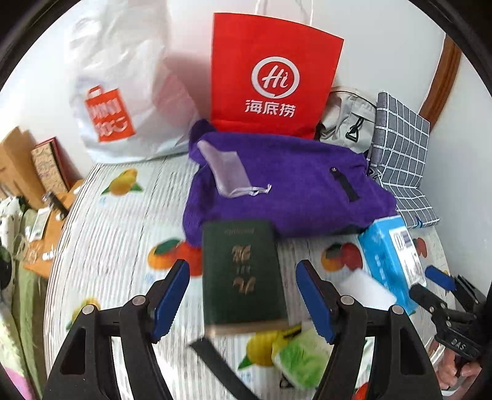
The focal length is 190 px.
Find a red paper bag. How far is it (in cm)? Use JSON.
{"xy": [271, 73], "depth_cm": 26.0}
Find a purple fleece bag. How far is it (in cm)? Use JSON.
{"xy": [285, 182], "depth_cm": 33.1}
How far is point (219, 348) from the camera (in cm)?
17.9
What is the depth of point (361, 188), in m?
0.330
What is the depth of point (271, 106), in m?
0.316
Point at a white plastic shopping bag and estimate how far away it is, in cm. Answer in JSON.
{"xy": [120, 104], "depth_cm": 19.4}
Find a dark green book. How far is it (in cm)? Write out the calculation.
Location: (242, 271)
Edge pixels: (202, 278), (280, 269)
Span in pixels = sqrt((280 - 202)^2 + (278 - 269)^2) = 79 px
True span: about 7.7 cm
Depth = focal length * true span / span in pixels = 190 * 7.7 / 79 = 18.5 cm
